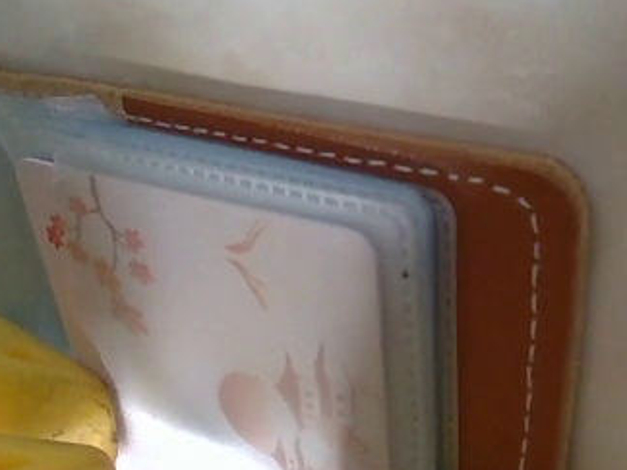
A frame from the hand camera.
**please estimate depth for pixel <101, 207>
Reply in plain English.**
Pixel <101, 207> sits about 0.098 m away.

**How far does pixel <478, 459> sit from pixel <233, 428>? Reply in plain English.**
Just about 0.034 m.

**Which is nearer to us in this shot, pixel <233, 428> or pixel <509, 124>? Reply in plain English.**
Pixel <509, 124> is nearer the lens.

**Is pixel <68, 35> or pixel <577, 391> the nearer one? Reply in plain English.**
Pixel <577, 391> is in front.

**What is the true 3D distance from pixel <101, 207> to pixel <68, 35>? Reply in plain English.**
My estimate is 0.023 m.

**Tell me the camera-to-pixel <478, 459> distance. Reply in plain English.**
0.084 m from the camera.

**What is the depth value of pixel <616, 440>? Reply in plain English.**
I'd say 0.076 m.

